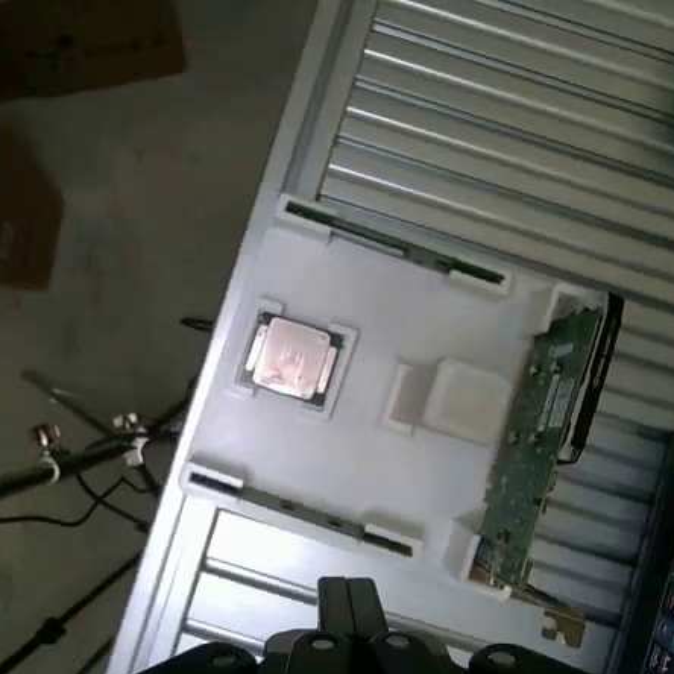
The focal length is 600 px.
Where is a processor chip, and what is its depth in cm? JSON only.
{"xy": [292, 357], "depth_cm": 35.5}
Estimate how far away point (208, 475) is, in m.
0.344
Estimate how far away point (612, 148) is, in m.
0.384
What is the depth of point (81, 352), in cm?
121.8
